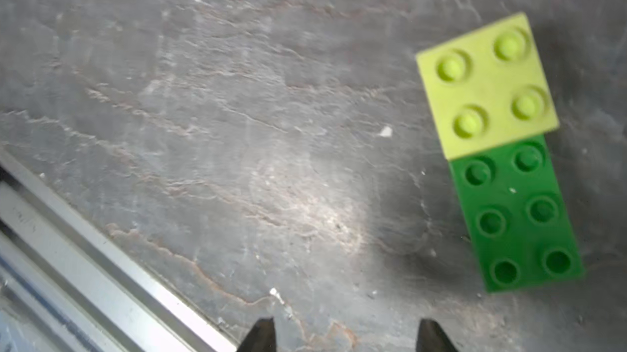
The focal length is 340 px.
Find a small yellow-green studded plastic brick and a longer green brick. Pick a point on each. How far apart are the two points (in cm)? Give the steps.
Small yellow-green studded plastic brick: at (482, 73), depth ≈ 9.8 cm
Longer green brick: at (505, 181), depth ≈ 11.1 cm
Difference in the image plane ≈ 3.3 cm
Depth difference = 11.1 - 9.8 = 1.3 cm
Straight-line distance = sqrt(difference in the image plane^2 + depth difference^2) = sqrt(3.3^2 + 1.3^2) = 3.5 cm
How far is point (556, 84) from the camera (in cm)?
12.7
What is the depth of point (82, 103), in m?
0.19
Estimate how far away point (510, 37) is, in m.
0.10
